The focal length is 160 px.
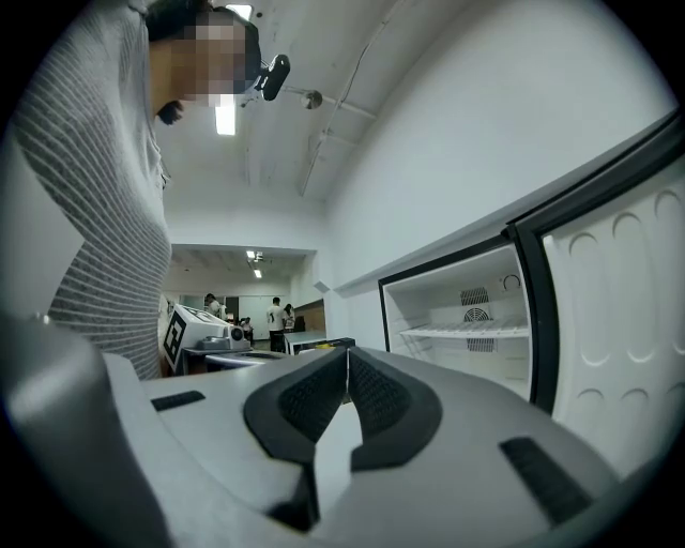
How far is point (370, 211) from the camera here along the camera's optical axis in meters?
1.552

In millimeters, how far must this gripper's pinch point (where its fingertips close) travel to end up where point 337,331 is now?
2266

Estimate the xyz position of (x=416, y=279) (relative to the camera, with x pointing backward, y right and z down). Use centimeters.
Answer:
(-40.7, 18.4, 2.4)

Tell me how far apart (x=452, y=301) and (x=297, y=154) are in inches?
103.57

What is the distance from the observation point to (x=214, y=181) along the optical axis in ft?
6.694

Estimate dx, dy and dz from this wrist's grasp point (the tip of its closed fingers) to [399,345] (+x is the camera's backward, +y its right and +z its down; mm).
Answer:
(-371, 176, 185)

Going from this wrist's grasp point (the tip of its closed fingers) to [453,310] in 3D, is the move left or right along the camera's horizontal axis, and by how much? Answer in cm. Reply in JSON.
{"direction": "right", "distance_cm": 36.7}

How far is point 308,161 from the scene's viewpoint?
6.905ft

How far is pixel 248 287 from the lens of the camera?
479.6 cm

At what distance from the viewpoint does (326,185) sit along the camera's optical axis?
252.0 centimetres

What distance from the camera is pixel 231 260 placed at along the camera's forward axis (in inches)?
179.26

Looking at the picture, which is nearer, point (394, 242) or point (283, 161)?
point (394, 242)

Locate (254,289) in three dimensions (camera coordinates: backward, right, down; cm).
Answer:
(-484.5, -302.0, 60.7)

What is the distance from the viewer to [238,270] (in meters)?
4.765

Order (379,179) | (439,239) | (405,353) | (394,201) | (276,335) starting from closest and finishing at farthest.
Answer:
(405,353) < (439,239) < (394,201) < (379,179) < (276,335)

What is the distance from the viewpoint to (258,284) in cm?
492.8

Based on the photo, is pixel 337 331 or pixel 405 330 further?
pixel 337 331

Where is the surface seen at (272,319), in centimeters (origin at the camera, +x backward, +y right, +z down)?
(-355.0, -176.1, 115.0)

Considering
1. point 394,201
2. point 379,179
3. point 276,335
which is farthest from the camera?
point 276,335

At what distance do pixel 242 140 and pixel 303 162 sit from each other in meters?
0.950

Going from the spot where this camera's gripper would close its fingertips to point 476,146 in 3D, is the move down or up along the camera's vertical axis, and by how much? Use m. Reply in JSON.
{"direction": "up", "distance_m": 0.745}

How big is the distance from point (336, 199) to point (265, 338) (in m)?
4.684

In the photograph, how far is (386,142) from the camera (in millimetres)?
1291

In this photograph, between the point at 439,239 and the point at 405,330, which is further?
the point at 439,239

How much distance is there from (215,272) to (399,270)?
5.599 meters

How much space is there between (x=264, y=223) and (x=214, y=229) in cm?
75.5

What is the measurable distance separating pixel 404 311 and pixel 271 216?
2511mm
